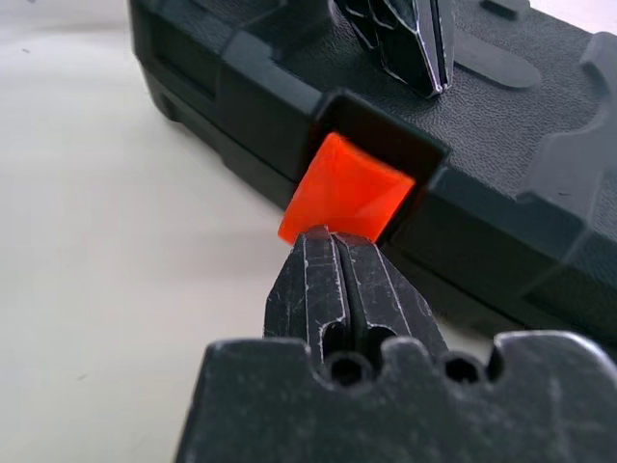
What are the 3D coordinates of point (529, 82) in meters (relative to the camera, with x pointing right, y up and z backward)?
(0.081, 0.053, -0.137)

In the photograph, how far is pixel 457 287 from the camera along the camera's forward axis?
120 millimetres

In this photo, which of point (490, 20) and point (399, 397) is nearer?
point (399, 397)

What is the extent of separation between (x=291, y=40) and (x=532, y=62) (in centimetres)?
9.5

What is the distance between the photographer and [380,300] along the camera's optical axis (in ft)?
0.221

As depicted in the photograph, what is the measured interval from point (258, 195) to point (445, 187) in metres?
0.078

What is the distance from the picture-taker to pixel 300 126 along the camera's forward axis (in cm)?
11.4

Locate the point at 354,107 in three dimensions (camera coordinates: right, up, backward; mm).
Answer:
(14, 35, -109)

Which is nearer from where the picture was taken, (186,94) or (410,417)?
(410,417)

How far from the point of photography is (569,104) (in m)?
0.132

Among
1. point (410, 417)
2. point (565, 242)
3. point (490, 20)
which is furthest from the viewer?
point (490, 20)

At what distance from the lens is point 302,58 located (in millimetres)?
124

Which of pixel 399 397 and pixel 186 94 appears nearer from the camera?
pixel 399 397

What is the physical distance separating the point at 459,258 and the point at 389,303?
5.3 cm

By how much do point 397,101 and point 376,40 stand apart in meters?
0.024

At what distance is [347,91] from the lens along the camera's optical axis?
4.33 inches

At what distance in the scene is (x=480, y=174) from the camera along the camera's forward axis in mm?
102

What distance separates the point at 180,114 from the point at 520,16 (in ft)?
0.517

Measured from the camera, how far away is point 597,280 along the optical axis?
0.096m

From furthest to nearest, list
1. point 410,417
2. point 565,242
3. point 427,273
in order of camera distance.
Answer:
1. point 427,273
2. point 565,242
3. point 410,417

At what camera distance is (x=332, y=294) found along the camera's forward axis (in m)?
0.068

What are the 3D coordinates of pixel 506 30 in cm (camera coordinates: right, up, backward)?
(8.5, 8.4, -16.1)
